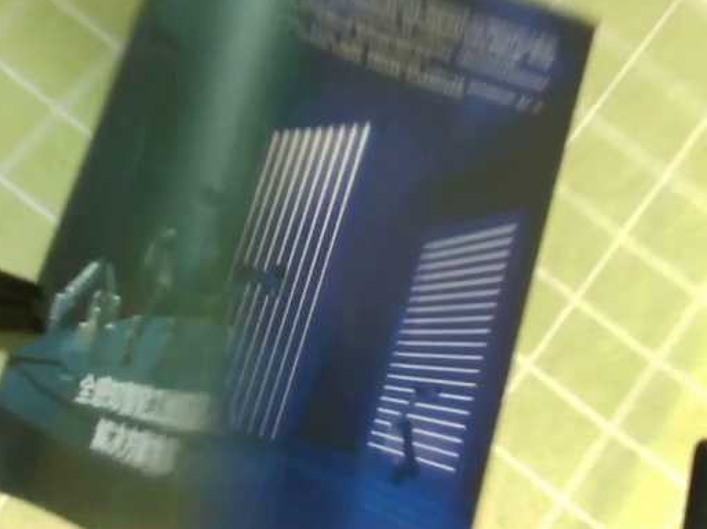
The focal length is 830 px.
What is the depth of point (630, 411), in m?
0.398
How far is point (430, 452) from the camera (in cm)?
37.5
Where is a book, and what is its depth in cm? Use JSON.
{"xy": [339, 287], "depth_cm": 37.9}
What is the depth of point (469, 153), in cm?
40.4
